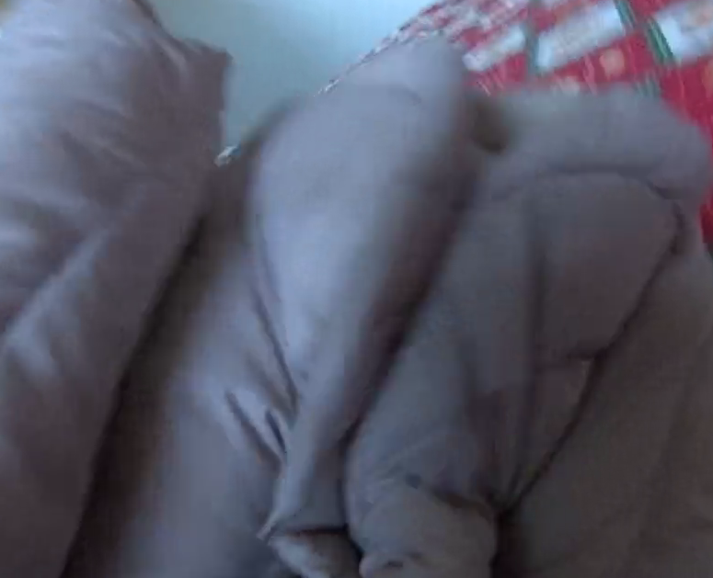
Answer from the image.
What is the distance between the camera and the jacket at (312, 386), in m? 0.091 metres
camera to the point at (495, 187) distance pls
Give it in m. 0.109 metres
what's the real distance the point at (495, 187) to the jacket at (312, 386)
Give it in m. 0.053 metres
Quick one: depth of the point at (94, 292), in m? 0.100 metres
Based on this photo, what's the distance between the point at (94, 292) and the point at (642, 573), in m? 0.112 metres
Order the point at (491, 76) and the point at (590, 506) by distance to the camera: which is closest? The point at (590, 506)
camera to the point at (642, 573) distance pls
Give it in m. 0.078 metres
